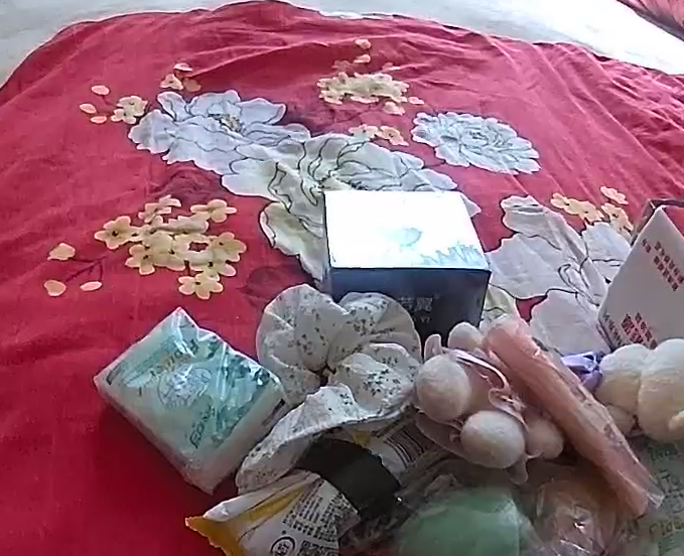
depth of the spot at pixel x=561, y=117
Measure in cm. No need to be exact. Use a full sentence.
Along the camera's viewing axis, the spot at pixel x=561, y=117 is 58 centimetres out.

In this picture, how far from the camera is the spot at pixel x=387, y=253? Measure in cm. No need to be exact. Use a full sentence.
The depth at the spot at pixel x=387, y=253 is 29 centimetres.

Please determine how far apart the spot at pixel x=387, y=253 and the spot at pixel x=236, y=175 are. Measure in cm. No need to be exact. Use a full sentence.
Going straight from the spot at pixel x=387, y=253 to the spot at pixel x=236, y=175 covers 19 centimetres.

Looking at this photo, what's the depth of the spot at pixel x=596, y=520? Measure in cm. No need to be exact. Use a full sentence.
Along the camera's viewing axis, the spot at pixel x=596, y=520 is 21 centimetres out.

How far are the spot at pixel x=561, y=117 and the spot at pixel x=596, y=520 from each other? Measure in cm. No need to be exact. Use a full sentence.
A string stretched from the spot at pixel x=561, y=117 to the spot at pixel x=596, y=520 would measure 47 centimetres.

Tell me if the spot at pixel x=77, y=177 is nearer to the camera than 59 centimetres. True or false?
true

